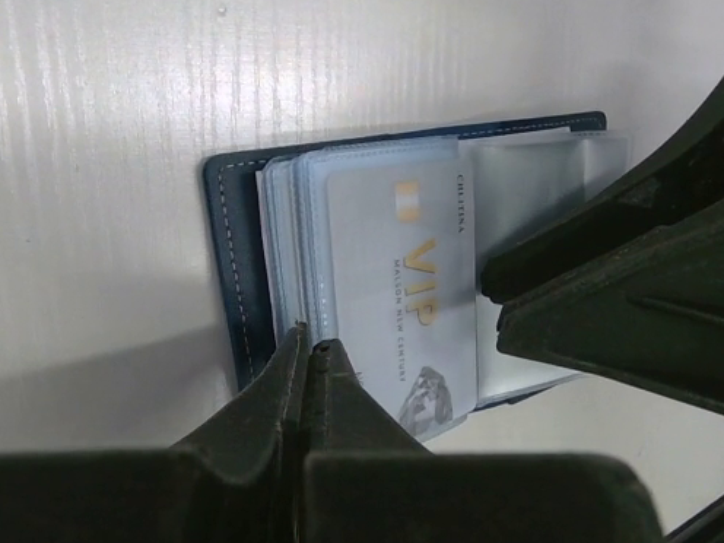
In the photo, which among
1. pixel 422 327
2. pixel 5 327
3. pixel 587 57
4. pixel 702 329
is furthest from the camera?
pixel 587 57

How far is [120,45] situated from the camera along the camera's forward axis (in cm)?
12.9

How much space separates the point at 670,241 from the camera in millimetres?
143

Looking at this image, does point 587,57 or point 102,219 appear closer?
point 102,219

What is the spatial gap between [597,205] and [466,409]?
3.15 inches

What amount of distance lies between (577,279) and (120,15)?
0.425 ft

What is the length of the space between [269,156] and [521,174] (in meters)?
0.09

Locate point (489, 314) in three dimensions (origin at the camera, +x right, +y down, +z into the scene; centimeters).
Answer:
(4.4, 1.5, 19.7)

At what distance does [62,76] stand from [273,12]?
0.183 ft

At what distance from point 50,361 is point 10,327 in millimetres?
12

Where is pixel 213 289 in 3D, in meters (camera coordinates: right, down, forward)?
(-0.039, 0.005, 0.151)

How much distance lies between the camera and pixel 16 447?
12.8 centimetres

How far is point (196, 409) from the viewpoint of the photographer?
153 millimetres

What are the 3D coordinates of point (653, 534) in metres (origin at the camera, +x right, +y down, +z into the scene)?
(0.016, 0.014, 0.031)

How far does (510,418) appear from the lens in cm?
23.4

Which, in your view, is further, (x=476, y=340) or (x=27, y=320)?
(x=476, y=340)

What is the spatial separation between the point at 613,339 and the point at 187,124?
0.407ft

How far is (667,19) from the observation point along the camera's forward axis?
0.835 feet

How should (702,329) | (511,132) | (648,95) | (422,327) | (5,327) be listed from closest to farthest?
(5,327) < (702,329) < (422,327) < (511,132) < (648,95)

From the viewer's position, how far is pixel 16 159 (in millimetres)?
120

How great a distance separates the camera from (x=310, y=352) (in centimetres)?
13.1

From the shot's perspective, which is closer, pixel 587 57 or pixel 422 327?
pixel 422 327

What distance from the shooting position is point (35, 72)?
4.72 inches
